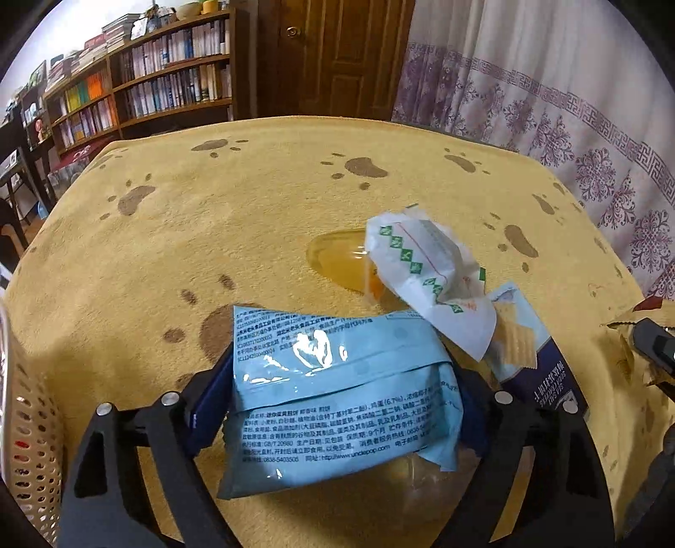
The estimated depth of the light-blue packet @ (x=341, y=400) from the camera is 7.8 cm.
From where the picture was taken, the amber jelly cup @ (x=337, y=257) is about 13.6 cm away.
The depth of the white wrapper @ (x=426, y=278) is 10.0 cm.
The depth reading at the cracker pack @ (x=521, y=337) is 11.9 cm.
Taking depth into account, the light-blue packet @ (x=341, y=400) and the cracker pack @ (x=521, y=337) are 11.4 cm apart.
